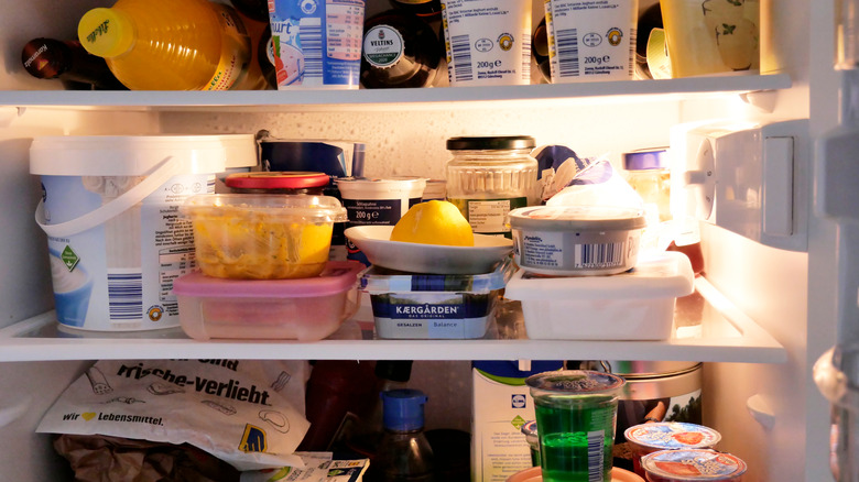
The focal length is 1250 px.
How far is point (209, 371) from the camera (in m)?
1.29
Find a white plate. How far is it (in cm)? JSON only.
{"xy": [428, 252], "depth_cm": 109.8}
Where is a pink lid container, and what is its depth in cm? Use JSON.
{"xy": [268, 305], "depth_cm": 109.6}
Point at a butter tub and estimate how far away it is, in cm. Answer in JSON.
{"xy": [433, 303], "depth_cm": 109.6}
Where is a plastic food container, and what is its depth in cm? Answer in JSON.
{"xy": [604, 300], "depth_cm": 106.5}
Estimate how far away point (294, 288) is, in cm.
108.4
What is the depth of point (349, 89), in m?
1.09
